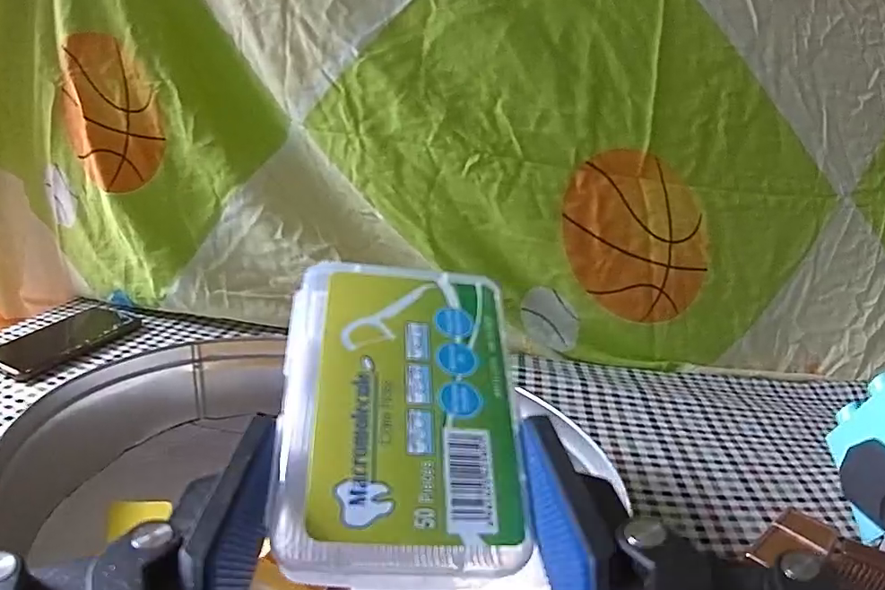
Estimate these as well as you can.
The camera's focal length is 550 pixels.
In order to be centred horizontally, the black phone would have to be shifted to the right.
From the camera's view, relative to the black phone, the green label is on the right.
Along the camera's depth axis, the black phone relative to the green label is farther.
